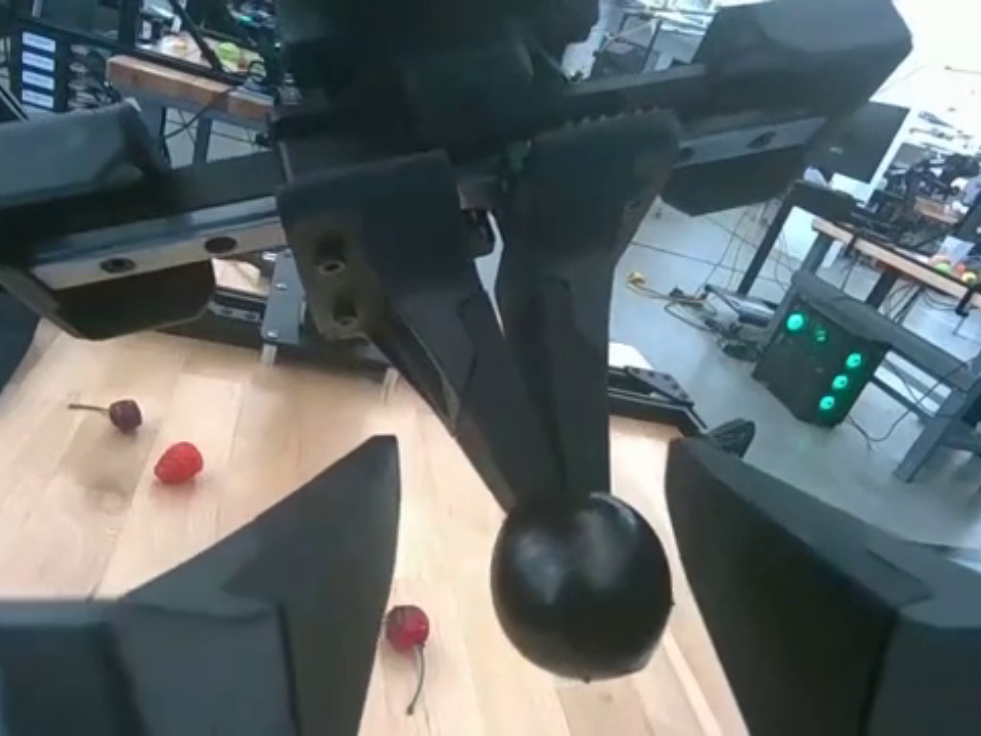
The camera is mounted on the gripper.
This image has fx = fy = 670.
Left/right direction to push the small red fruit located at column 180, row 463 to the tiny dark round fruit located at column 579, row 563: right.
Pushing the small red fruit located at column 180, row 463 to the tiny dark round fruit located at column 579, row 563 moves it, in depth from the camera, closer
